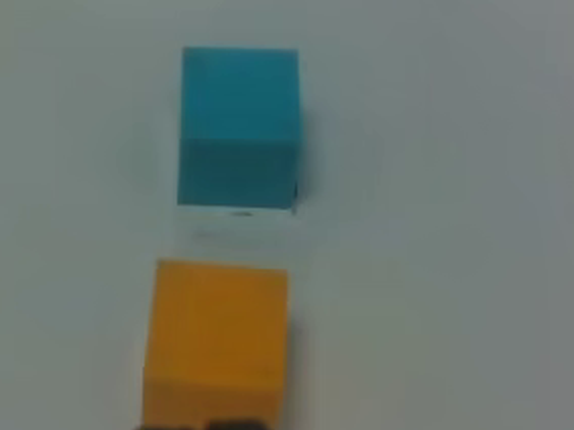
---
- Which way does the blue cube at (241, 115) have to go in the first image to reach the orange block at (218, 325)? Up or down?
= down
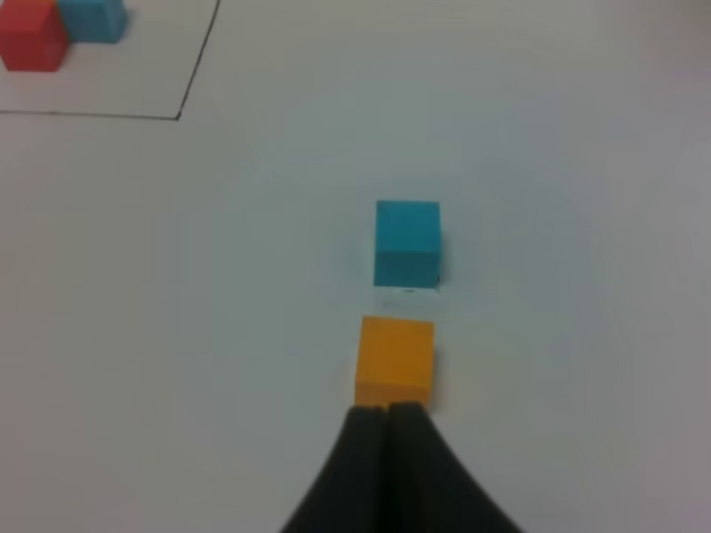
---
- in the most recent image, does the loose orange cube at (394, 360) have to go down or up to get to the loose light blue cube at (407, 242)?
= up
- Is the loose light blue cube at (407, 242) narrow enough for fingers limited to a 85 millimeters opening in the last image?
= yes
